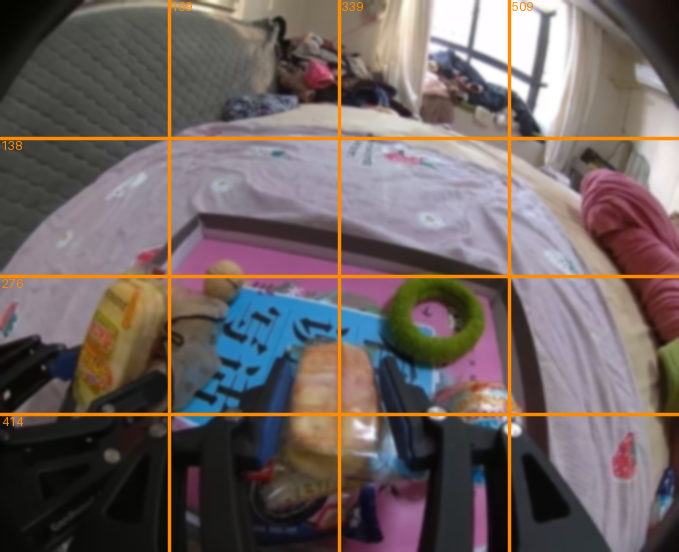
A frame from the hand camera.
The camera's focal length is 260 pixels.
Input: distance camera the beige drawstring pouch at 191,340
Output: 13 cm
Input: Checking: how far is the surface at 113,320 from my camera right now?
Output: 9 cm
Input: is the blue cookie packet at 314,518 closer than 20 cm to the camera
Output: yep
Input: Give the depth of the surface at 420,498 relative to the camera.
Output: 11 cm
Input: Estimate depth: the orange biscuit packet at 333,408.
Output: 10 cm
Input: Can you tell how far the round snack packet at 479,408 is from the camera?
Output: 10 cm
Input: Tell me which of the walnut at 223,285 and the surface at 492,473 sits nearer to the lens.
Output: the surface at 492,473
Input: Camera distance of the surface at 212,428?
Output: 7 cm
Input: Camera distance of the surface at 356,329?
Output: 19 cm
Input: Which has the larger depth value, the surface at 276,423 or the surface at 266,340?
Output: the surface at 266,340
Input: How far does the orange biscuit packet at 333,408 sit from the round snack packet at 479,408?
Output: 7 cm
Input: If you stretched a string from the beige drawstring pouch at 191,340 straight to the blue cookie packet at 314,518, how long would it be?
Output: 11 cm
